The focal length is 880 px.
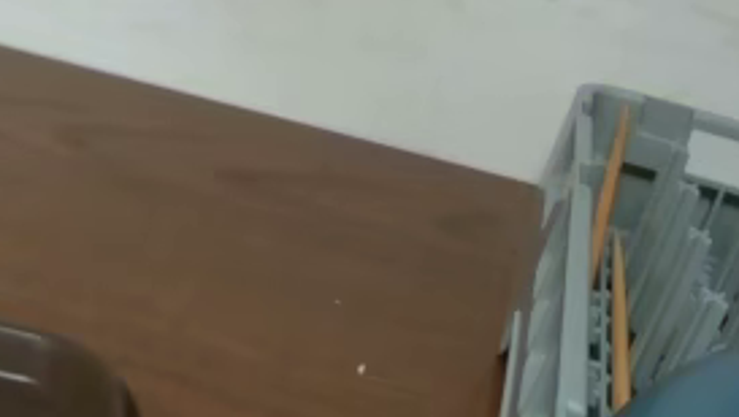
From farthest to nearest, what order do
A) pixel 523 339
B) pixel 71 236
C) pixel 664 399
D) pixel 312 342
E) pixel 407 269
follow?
pixel 407 269 > pixel 71 236 > pixel 312 342 > pixel 523 339 > pixel 664 399

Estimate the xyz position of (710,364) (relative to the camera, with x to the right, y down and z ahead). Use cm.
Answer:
(11.1, 5.1, 28.1)

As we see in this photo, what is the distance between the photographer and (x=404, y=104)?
0.609 metres

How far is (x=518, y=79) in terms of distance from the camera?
590mm

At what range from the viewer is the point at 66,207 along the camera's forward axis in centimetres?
46.6

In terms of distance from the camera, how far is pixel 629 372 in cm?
40.3

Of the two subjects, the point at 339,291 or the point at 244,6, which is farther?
the point at 244,6

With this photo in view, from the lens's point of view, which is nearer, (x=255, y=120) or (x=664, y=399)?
(x=664, y=399)

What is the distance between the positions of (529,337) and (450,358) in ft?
0.250

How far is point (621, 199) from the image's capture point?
0.531m

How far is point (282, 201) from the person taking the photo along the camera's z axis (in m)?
0.524

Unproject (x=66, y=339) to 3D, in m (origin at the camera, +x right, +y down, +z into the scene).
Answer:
(-0.124, 0.054, 0.357)

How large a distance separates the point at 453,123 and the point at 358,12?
0.099m

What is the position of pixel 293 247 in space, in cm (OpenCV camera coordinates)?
(-4.1, 2.2, 47.9)

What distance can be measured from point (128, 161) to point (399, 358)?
0.717ft

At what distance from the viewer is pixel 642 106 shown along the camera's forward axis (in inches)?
20.21

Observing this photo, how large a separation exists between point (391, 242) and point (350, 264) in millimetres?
40

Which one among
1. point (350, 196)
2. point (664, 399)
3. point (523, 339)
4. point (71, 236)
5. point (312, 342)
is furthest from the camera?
point (350, 196)

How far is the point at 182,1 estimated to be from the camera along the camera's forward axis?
23.71 inches

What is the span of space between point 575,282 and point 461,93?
1.038 ft

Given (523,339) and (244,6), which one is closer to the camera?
(523,339)

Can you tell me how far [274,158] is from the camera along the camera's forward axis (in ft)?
1.878

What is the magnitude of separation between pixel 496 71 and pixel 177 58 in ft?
0.727
